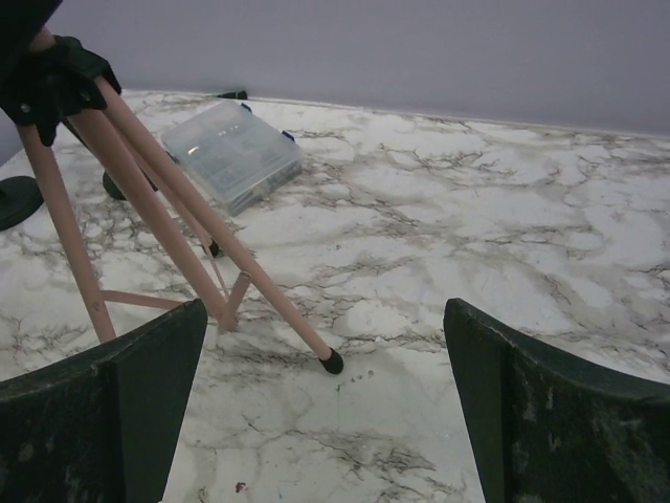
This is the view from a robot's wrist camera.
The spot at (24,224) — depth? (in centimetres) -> 60.9 centimetres
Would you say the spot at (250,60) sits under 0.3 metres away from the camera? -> no
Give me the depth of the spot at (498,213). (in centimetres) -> 51.3 centimetres
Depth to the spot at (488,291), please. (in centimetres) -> 44.7 centimetres
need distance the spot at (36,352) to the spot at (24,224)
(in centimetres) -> 24.5 centimetres
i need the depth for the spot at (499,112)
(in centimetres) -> 62.7 centimetres
